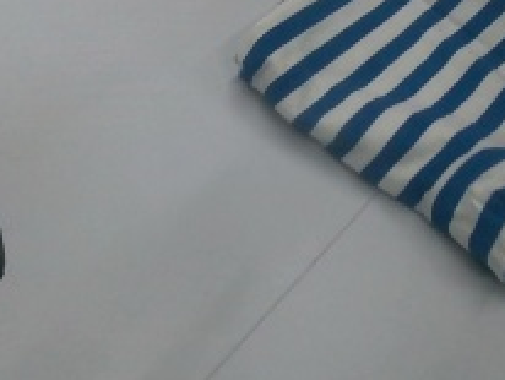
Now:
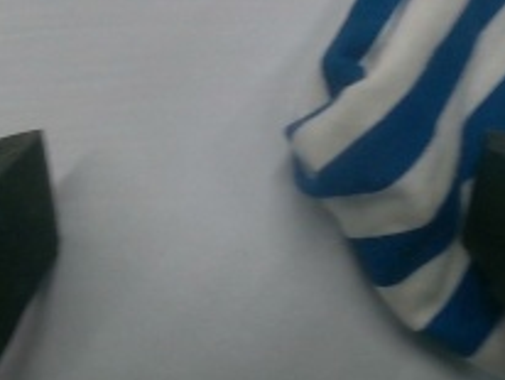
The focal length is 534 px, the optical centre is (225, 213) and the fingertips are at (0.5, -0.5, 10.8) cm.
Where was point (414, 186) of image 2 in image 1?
[276, 61]
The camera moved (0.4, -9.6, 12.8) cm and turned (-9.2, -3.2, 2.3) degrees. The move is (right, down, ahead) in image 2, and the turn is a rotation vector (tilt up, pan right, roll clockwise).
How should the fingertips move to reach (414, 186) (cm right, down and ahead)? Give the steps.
Match in image 1: (276, 61)
Lens distortion: small
With the camera's turn undone = (276, 61) rotated by (9.2, 3.2, -2.3) degrees = (302, -41)
Parallax in y = -41 − 186 = -227 px
Pixels from centre = -41 − 213 = -254 px
Depth = (focal length × move down − pixels from centre × move ahead) / parallax = (534 × (-9.6) − (-254) × 12.8) / (-227) = (-5126.4 − (-3251.2)) / (-227) = -1875.2 / (-227) = 8.3 cm
Right of the camera = (x − centre x) × depth / focal length = (414 − 225) × 8.3 / 534 = 2.9 cm
Down from the camera = (y − centre y) × depth / focal length = (186 − 213) × 8.3 / 534 = -0.4 cm
Offset = (right, down, depth) − fingertips = (2.9, -0.4, 8.3) − (0.5, -0.5, 10.8) = (2.4, 0.1, -2.5) cm
Between the fingers? maybe
